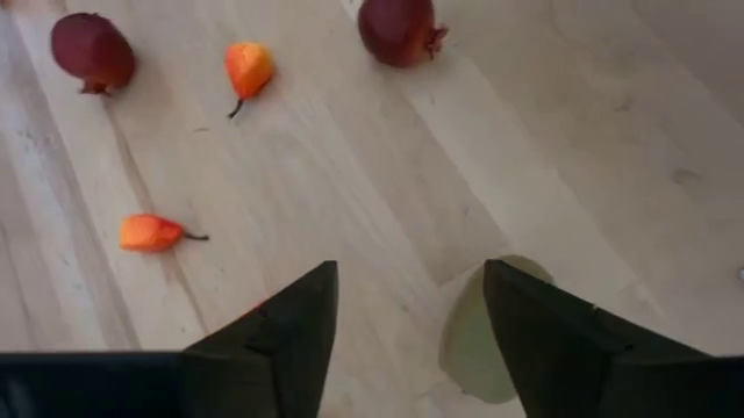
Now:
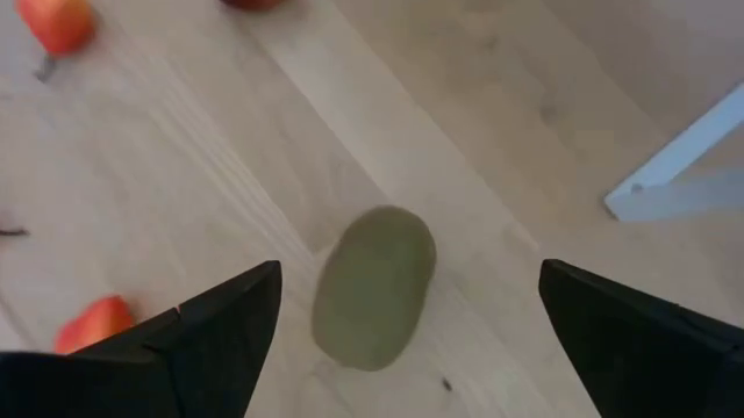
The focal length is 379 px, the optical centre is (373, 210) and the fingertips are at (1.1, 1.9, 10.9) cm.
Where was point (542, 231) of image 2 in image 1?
[668, 296]
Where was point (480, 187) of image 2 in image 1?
[604, 245]
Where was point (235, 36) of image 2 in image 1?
[383, 90]
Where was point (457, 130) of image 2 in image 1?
[584, 188]
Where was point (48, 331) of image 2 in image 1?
[218, 317]
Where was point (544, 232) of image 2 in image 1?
[670, 297]
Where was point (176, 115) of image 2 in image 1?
[329, 154]
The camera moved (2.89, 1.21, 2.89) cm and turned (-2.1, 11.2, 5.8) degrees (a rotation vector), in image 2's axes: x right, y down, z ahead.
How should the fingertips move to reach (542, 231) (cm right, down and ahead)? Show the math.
In image 1: (668, 296)
Lens distortion: small, but the shift is too small to rely on once the turn is undone
Estimated depth ≈ 19.7 cm
Right of the camera = (x - centre x) × depth / focal length = (542 - 373) × 19.7 / 379 = 8.8 cm
Down from the camera = (y - centre y) × depth / focal length = (231 - 210) × 19.7 / 379 = 1.1 cm
From the fingertips = (right, down, depth) - fingertips = (8.8, 1.1, 19.7) - (1.1, 1.9, 10.9) = (7.7, -0.8, 8.8) cm
If I closed now, would that point be between the fingertips? no
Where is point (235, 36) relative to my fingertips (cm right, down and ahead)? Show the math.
In image 1: (383, 90)
Lens distortion: small
With the camera's turn undone = (383, 90) rotated by (2.1, -11.2, -5.8) degrees = (295, 76)
Disparity in x = 295 - 235 = 60 px
Pixels from centre = 295 - 373 = -78 px
Depth = (focal length × move right - pixels from centre × move ahead) / disparity = (379 × 2.89 - (-78) × 2.89) / 60 = (1095.31 - (-225.42)) / 60 = 1320.73 / 60 = 22.0 cm
Right of the camera = (x - centre x) × depth / focal length = (235 - 373) × 22.0 / 379 = -8.0 cm
Down from the camera = (y - centre y) × depth / focal length = (36 - 210) × 22.0 / 379 = -10.1 cm
From the fingertips = (right, down, depth) - fingertips = (-8.0, -10.1, 22.0) - (1.1, 1.9, 10.9) = (-9.1, -12.0, 11.1) cm
If I closed now, would that point be between the fingertips? no
